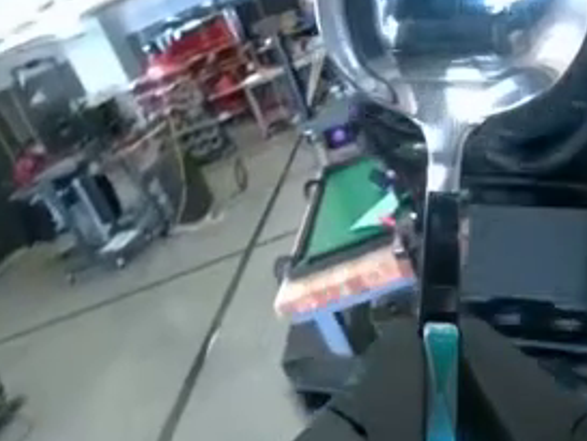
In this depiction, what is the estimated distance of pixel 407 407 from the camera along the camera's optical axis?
73 millimetres

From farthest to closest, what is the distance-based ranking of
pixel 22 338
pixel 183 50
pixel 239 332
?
1. pixel 183 50
2. pixel 22 338
3. pixel 239 332

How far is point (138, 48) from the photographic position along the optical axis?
607.9cm

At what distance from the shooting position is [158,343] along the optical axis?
4440 mm

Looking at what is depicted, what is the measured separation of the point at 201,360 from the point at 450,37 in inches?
155.73

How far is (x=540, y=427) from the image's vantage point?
0.222 ft

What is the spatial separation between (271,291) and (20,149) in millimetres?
2875

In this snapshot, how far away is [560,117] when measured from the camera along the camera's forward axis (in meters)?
0.247

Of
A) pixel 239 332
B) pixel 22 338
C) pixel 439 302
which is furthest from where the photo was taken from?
pixel 22 338

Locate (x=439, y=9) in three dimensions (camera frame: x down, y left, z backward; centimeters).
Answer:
(-3.2, -2.2, -10.3)

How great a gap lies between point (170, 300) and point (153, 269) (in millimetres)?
807

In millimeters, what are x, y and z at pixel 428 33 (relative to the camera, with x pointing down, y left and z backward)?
(-28, -21, -104)

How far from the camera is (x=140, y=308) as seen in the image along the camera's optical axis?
16.858 feet

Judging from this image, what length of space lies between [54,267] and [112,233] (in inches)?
30.05

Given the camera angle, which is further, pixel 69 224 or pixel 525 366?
pixel 69 224

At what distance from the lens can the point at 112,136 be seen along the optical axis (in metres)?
6.256

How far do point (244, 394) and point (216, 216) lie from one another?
10.762 feet

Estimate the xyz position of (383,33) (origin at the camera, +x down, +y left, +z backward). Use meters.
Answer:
(-0.028, -0.014, -0.105)

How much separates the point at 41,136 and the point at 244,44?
1.855 m

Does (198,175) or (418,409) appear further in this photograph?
(198,175)

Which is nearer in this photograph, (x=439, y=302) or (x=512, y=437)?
(x=512, y=437)

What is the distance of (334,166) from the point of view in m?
2.720

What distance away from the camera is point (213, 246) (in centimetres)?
576.8
